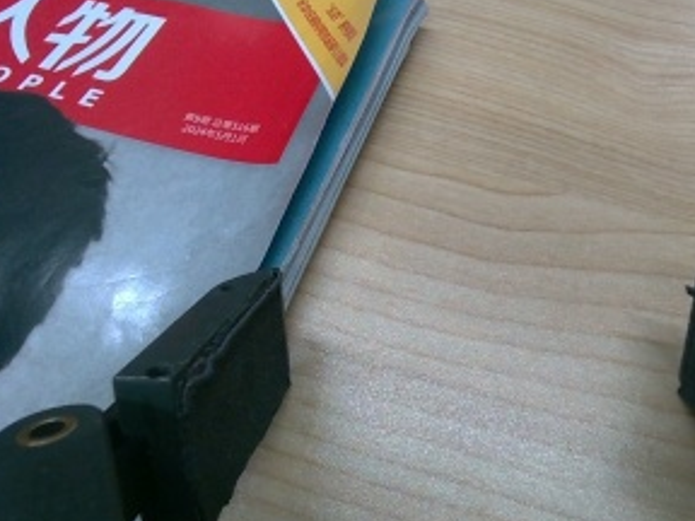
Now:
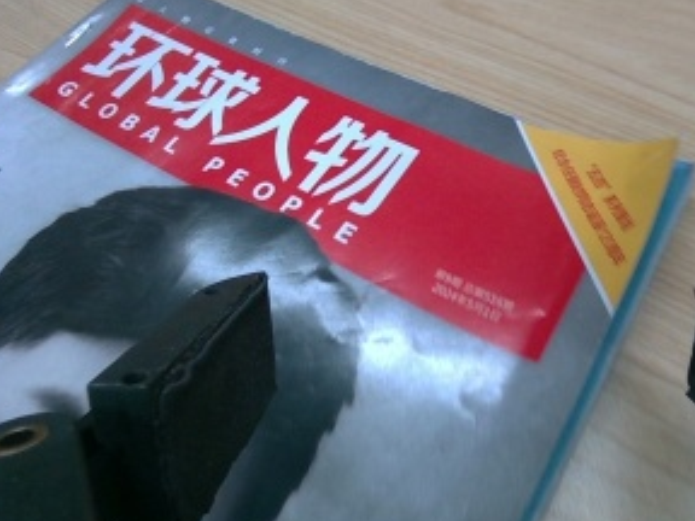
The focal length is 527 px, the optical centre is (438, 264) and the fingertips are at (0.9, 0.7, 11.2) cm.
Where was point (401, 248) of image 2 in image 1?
[149, 102]
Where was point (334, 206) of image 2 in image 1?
[77, 77]
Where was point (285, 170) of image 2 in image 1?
[23, 53]
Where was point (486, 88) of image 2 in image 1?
out of view
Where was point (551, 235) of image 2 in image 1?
[294, 66]
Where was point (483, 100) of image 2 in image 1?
out of view
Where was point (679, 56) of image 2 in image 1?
out of view
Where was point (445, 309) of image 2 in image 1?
[193, 143]
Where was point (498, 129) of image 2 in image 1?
out of view
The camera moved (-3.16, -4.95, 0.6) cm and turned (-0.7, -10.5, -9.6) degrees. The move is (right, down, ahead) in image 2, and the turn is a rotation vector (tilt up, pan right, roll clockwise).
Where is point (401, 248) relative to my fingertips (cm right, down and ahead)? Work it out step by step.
Same point in image 1: (149, 102)
Lens distortion: small
Without the rotation = (149, 102) rotated by (0.7, 10.5, 9.6) degrees = (291, 72)
Disparity in y = 72 − 248 = -176 px
Pixels from centre = 72 − 264 = -192 px
Depth = (focal length × move down − pixels from centre × move ahead) ÷ disparity = (527 × (-4.95) − (-192) × 0.6) ÷ (-176) = (-2608.65 − (-115.2)) ÷ (-176) = -2493.45 ÷ (-176) = 14.2 cm
Right of the camera = (x − centre x) × depth ÷ focal length = (401 − 438) × 14.2 ÷ 527 = -1.0 cm
Down from the camera = (y − centre y) × depth ÷ focal length = (248 − 264) × 14.2 ÷ 527 = -0.4 cm
From the fingertips = (right, down, depth) − fingertips = (-1.0, -0.4, 14.2) − (0.9, 0.7, 11.2) = (-1.9, -1.1, 3.0) cm
Between the fingers? no
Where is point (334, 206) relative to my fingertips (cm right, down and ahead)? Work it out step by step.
Same point in image 1: (77, 77)
Lens distortion: small
Without the rotation = (77, 77) rotated by (0.7, 10.5, 9.6) degrees = (235, 43)
Disparity in y = 43 − 206 = -163 px
Pixels from centre = 43 − 264 = -221 px
Depth = (focal length × move down − pixels from centre × move ahead) ÷ disparity = (527 × (-4.95) − (-221) × 0.6) ÷ (-163) = (-2608.65 − (-132.6)) ÷ (-163) = -2476.05 ÷ (-163) = 15.2 cm
Right of the camera = (x − centre x) × depth ÷ focal length = (334 − 438) × 15.2 ÷ 527 = -3.0 cm
Down from the camera = (y − centre y) × depth ÷ focal length = (206 − 264) × 15.2 ÷ 527 = -1.7 cm
From the fingertips = (right, down, depth) − fingertips = (-3.0, -1.7, 15.2) − (0.9, 0.7, 11.2) = (-3.9, -2.4, 4.0) cm
Between the fingers? no
